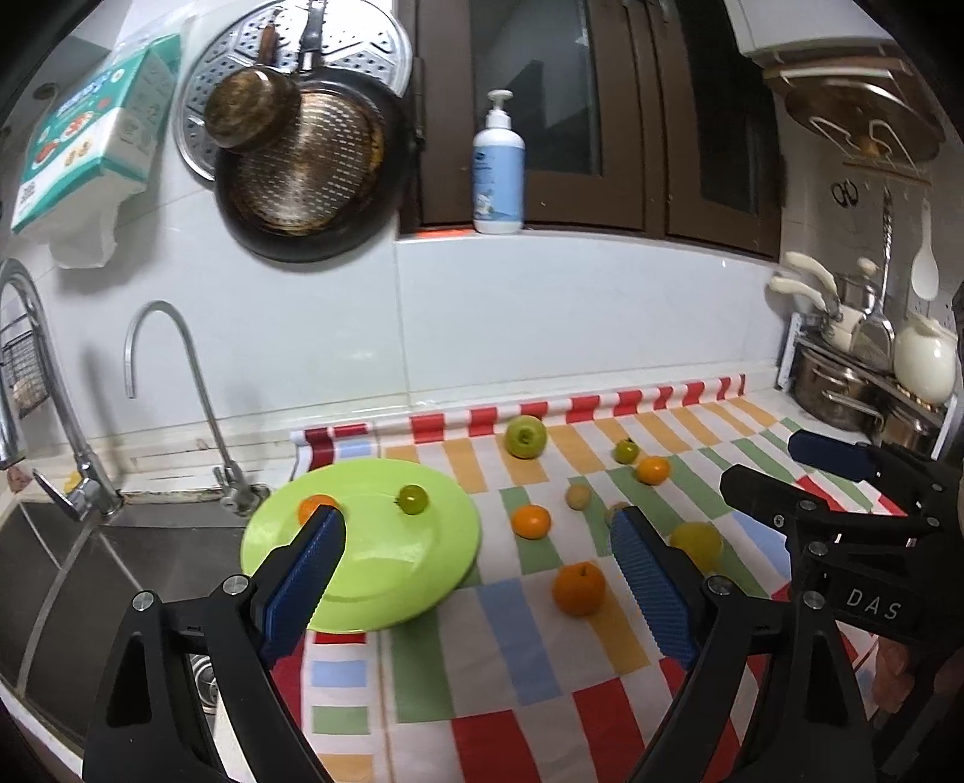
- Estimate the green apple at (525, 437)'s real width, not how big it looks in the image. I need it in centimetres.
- The green apple at (525, 437): about 5.0 centimetres.
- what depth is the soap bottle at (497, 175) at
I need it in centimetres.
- 36.0 centimetres.
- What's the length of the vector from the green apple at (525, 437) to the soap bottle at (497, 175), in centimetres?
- It's about 30.4 centimetres.
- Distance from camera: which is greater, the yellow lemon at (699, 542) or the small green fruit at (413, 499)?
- The small green fruit is farther.
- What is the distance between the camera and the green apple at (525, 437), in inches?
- Close to 16.3 inches.
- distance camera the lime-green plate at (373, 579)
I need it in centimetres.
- Maybe 27.0 centimetres.
